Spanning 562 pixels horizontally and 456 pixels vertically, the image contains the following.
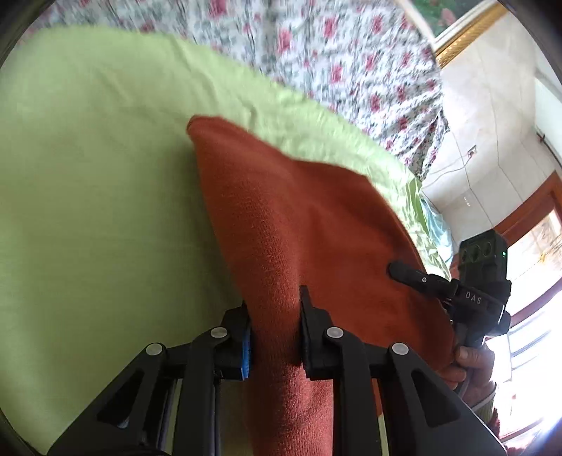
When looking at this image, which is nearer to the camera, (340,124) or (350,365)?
(350,365)

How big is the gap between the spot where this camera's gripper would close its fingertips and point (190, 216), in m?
0.094

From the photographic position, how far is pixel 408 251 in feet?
0.654

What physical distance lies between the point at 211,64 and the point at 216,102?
98mm

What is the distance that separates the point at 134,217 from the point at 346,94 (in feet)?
1.631

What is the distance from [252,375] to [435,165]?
1.389m

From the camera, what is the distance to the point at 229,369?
62 mm

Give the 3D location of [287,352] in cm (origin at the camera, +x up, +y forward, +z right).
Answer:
(-4.8, 8.2, 0.4)

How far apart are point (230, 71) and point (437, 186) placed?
1460 mm

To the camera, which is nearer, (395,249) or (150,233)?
(150,233)

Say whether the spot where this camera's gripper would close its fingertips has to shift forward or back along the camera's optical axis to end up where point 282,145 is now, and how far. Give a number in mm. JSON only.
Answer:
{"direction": "forward", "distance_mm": 169}

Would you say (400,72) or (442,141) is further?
(442,141)

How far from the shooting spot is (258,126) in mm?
283

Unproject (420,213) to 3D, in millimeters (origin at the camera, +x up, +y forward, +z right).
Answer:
(79, 610, 476)

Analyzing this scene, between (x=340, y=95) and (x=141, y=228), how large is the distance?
48.3 centimetres

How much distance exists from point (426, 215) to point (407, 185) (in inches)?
29.46

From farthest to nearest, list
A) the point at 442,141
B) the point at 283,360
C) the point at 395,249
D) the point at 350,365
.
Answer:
1. the point at 442,141
2. the point at 395,249
3. the point at 283,360
4. the point at 350,365

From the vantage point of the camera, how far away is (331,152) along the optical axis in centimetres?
36.7

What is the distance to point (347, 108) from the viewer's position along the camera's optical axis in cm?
43.2

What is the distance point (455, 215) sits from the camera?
135.4 cm

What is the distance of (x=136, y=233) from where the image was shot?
133mm

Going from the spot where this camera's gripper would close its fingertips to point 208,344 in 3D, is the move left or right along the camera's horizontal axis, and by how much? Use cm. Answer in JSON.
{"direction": "left", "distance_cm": 2.4}

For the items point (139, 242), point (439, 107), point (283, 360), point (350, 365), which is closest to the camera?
point (350, 365)

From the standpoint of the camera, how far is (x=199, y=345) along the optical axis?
6.6 centimetres

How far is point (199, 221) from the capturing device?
169mm

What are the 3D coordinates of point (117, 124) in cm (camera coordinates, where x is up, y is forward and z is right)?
(11.4, 15.4, -16.2)

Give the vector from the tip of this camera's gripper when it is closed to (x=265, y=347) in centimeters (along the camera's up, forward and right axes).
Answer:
(-1.1, -4.9, -0.5)
